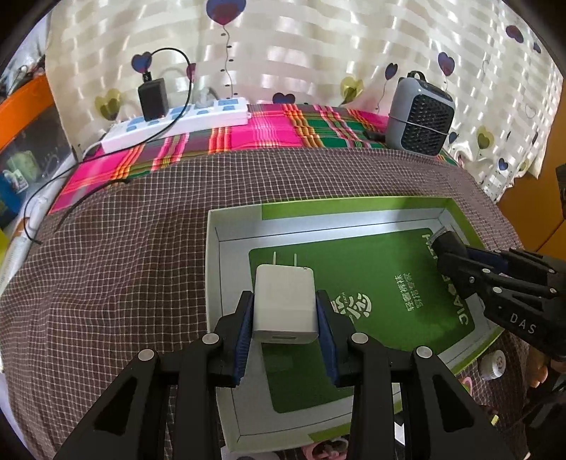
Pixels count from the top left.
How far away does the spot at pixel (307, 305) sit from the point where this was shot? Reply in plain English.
4.1 inches or so.

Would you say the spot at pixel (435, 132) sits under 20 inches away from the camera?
Yes.

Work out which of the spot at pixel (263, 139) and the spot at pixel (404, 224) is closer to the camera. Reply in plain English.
It looks like the spot at pixel (404, 224) is nearer.

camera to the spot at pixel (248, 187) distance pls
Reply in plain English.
It's about 8.1 inches away.

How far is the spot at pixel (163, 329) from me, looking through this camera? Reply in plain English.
4.7 inches, roughly.

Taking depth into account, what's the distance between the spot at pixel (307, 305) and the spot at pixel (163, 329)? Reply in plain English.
I'd say 3.8 inches.

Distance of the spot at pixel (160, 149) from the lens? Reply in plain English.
The camera is 10.0 inches from the spot at pixel (160, 149).

